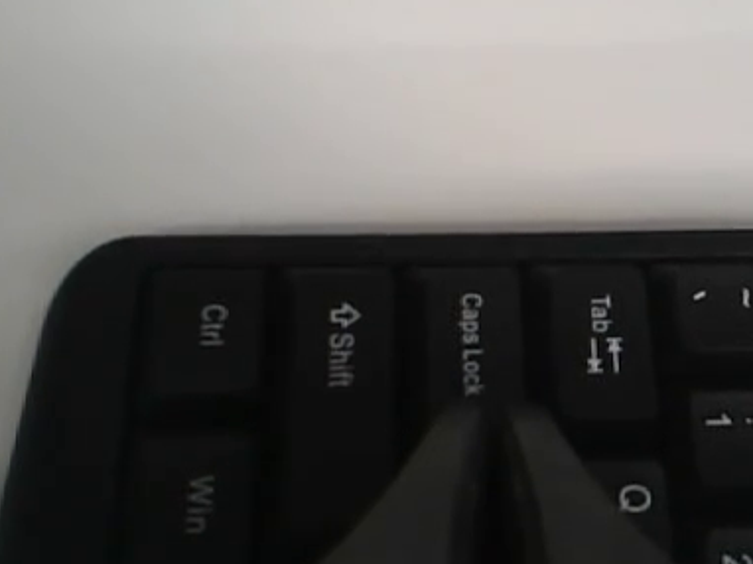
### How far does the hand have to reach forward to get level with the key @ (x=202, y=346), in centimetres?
2.6 cm more.

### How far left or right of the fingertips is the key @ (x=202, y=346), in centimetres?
Roughly 4.1 cm to the left.

